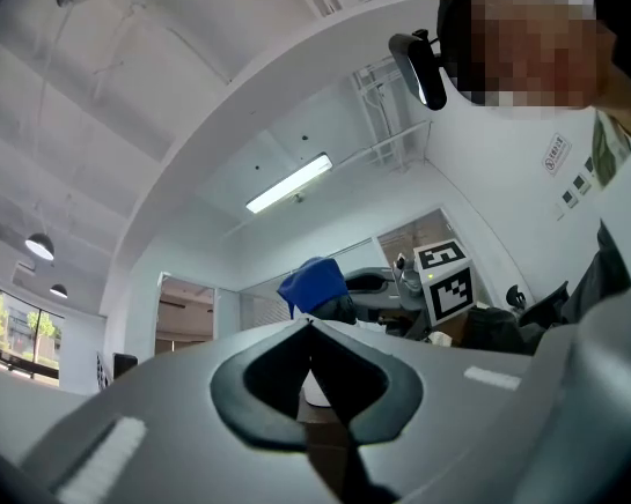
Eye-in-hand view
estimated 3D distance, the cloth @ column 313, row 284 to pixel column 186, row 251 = 3.14 meters
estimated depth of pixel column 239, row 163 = 2.30 meters
